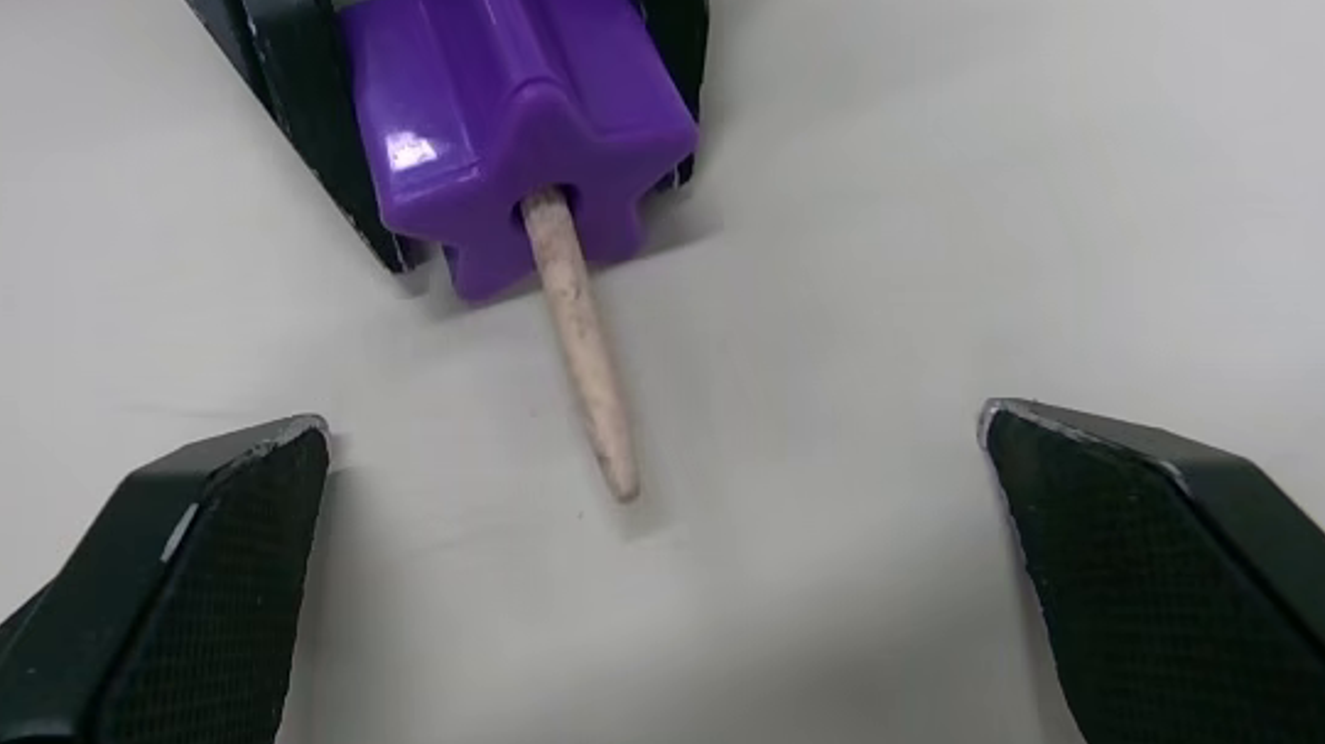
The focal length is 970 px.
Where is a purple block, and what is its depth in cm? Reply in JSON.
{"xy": [509, 72], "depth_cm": 8.8}
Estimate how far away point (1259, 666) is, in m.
0.063
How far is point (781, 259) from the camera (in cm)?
11.1
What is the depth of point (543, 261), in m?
0.100
